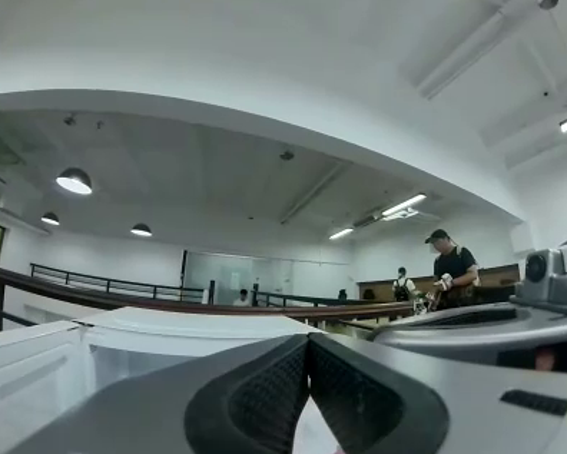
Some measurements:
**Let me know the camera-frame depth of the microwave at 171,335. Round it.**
12in

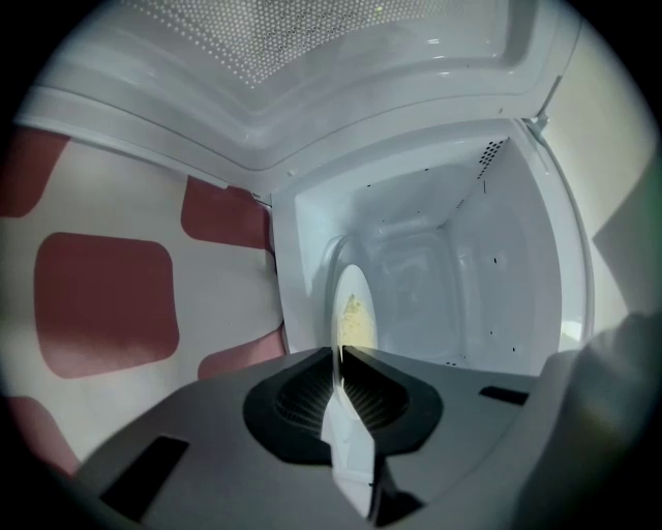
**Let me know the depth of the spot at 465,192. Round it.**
6in

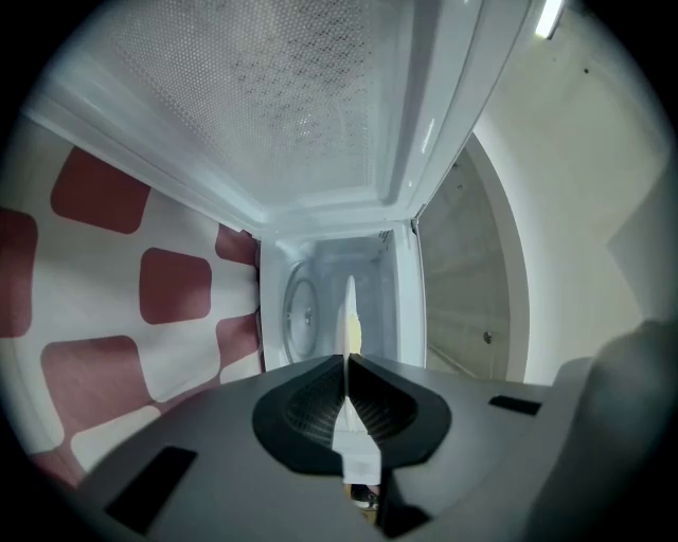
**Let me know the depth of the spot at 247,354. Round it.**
8in

